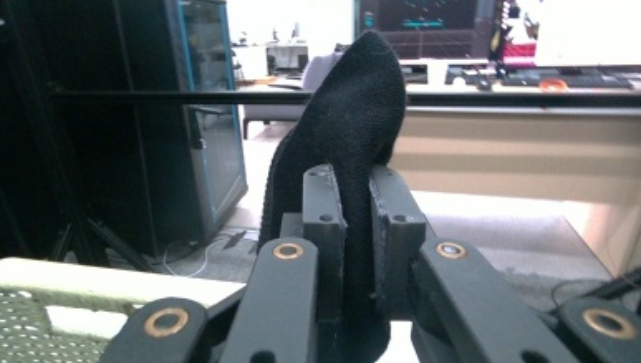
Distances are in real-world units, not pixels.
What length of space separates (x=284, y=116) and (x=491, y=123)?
2.204 meters

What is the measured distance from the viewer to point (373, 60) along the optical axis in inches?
4.09

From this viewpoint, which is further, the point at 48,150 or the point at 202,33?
the point at 202,33

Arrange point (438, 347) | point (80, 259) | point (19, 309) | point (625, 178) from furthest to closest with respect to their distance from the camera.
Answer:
point (80, 259) → point (625, 178) → point (19, 309) → point (438, 347)

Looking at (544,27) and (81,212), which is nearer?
(81,212)

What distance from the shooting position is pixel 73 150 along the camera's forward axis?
1391 millimetres

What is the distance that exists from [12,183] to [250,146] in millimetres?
1925

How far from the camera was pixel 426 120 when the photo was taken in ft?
4.520

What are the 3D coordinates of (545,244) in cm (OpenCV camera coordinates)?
(105.5, 29.5, 167.8)

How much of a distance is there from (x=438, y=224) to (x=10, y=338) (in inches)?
70.92

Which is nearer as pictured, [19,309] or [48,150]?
[19,309]

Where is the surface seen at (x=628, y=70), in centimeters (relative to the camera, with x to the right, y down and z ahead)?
(138.3, -49.8, 159.7)

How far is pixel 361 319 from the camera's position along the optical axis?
88 millimetres

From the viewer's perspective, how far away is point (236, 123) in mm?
2017

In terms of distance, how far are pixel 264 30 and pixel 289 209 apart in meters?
3.170

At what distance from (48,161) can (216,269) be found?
30.55 inches

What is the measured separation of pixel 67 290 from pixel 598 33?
207.3 centimetres

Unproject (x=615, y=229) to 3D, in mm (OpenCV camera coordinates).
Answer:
(1205, 196, 1461)

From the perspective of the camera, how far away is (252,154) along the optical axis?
2.952 metres

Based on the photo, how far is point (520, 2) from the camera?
164.6 centimetres

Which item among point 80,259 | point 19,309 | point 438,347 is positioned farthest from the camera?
point 80,259

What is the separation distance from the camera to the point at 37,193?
141.5 cm

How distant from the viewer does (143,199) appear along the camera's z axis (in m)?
1.454
